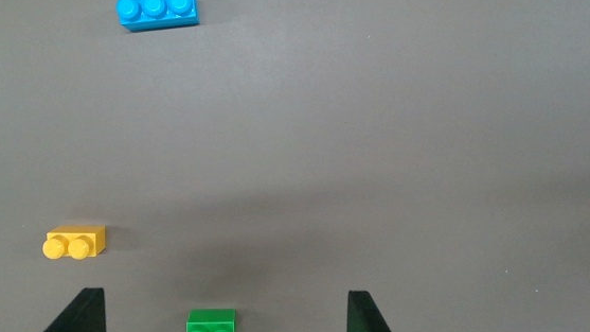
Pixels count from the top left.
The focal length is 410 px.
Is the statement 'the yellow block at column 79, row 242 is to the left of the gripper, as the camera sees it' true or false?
true
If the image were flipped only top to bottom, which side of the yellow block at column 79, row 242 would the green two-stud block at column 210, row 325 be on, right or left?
right
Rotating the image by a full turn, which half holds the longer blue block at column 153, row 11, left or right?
left
